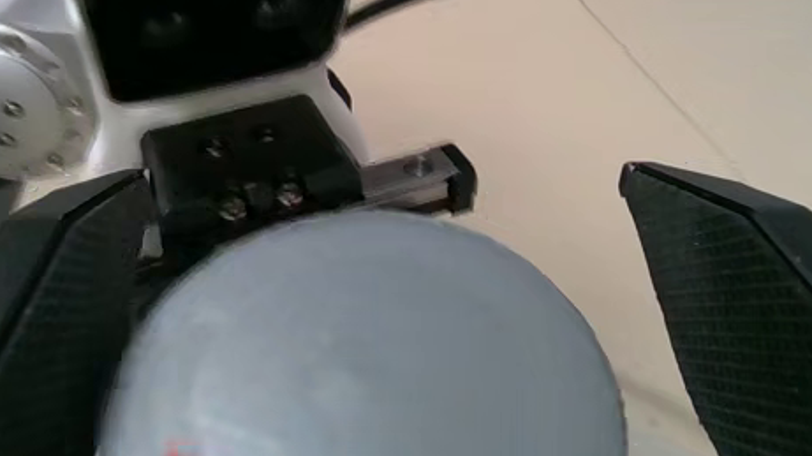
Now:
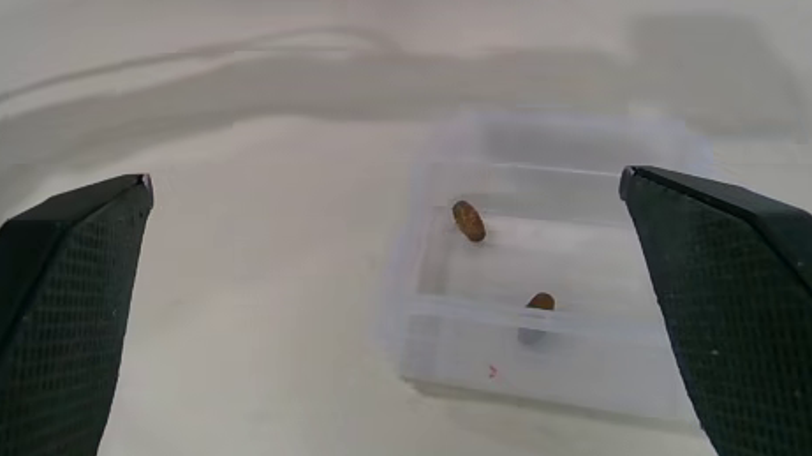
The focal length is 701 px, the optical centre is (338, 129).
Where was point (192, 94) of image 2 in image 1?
hidden
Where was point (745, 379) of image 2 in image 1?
on the gripper
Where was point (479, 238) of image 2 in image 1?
out of view
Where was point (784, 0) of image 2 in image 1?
out of view
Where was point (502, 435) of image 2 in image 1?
out of view
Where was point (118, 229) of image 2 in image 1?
on the gripper
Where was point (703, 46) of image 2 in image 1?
out of view
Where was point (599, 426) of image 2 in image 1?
out of view
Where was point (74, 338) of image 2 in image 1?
on the gripper
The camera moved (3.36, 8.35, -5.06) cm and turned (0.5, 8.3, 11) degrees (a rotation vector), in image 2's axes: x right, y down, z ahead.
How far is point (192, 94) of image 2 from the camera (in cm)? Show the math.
Same point in image 1: hidden, so can't triangulate
Depth ≈ 39.7 cm
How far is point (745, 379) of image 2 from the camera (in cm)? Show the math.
Same point in image 1: it moves with the camera, so can't triangulate
Depth ≈ 7.4 cm
